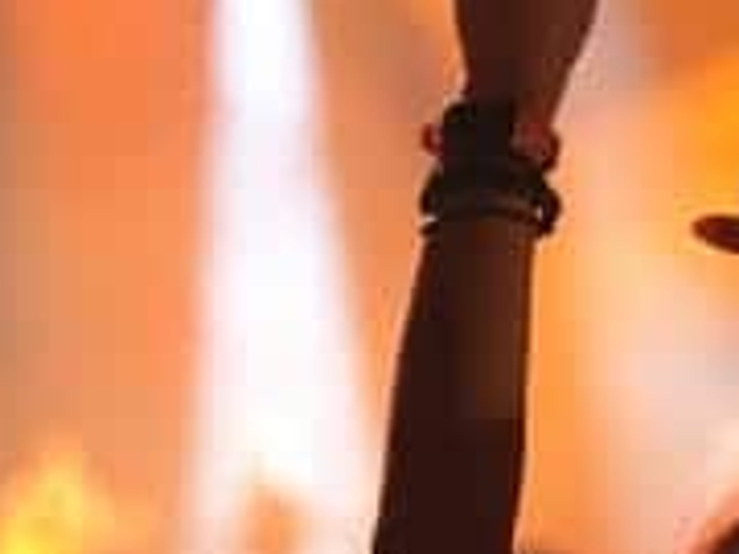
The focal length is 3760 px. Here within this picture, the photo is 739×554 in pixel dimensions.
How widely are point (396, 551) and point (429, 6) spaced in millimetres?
11967

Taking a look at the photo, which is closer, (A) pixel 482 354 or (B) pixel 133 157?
(A) pixel 482 354

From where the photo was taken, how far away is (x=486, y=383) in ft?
6.68

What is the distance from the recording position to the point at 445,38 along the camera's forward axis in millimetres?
13935

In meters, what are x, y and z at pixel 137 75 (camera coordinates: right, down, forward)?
(-0.85, -0.74, 13.91)

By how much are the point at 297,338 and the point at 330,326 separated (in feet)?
0.47

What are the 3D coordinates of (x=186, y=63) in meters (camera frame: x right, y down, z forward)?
(-0.67, -0.78, 13.88)

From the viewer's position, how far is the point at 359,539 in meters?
14.2

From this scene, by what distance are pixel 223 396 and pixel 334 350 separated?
0.45 meters

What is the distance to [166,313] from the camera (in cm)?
1398

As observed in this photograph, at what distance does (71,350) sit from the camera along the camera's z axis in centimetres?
1397

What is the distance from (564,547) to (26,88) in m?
2.60

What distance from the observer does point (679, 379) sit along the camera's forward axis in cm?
1401

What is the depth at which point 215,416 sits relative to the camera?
45.6 feet

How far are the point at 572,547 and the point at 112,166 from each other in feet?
7.24

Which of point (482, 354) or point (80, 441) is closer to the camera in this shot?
point (482, 354)

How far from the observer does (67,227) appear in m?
14.0

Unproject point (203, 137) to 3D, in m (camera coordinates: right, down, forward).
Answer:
(-0.61, -0.51, 13.93)

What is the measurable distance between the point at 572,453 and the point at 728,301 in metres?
0.81

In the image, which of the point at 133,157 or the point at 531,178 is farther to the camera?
the point at 133,157

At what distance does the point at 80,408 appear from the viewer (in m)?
13.9
